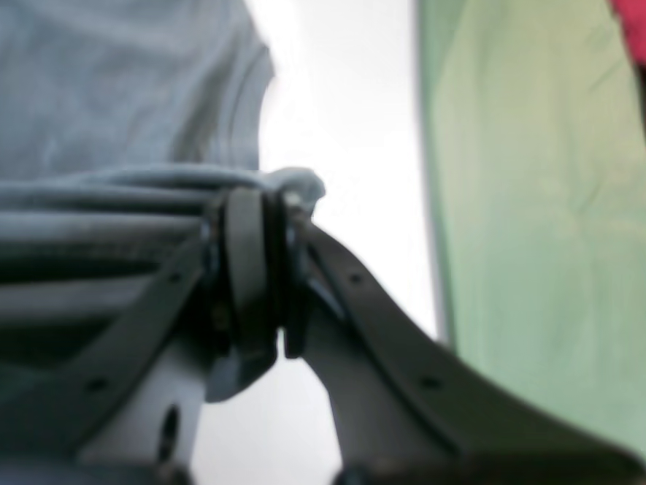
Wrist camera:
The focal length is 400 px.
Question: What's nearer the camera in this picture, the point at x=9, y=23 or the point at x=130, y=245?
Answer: the point at x=130, y=245

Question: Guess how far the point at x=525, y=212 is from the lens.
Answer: 13.7 inches

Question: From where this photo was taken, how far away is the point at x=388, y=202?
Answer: 11.8 inches

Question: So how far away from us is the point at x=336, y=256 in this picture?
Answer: 3.6 inches

